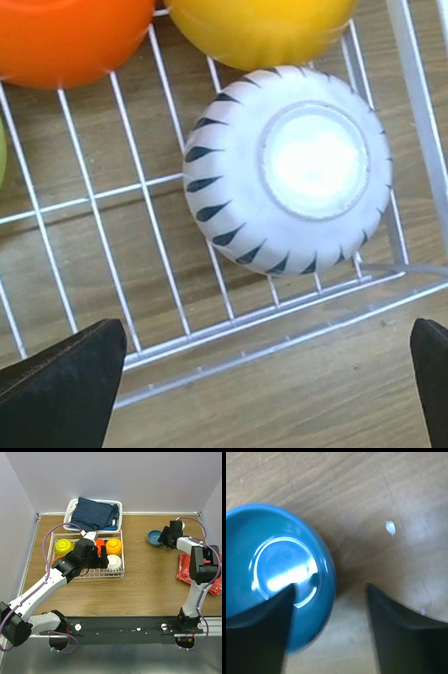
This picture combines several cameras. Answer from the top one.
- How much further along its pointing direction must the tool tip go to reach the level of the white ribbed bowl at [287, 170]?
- About 10.2 centimeters.
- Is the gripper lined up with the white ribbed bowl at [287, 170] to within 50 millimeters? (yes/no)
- yes
